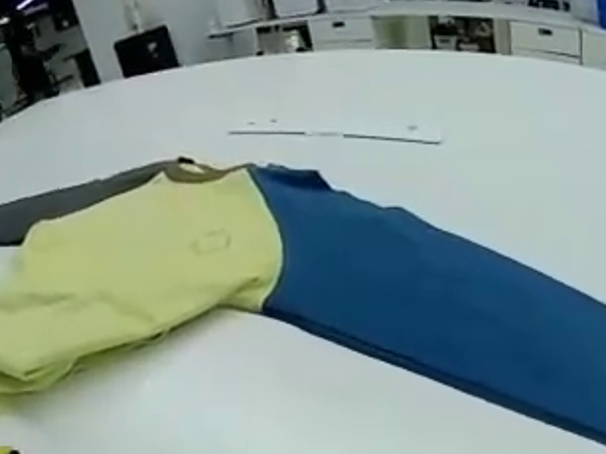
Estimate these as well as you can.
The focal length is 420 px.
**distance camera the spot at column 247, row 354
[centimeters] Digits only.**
23.5

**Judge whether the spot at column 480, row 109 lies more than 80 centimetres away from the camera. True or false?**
False.

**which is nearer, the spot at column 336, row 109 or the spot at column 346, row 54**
spot at column 336, row 109

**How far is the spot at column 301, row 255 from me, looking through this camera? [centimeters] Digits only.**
29.6

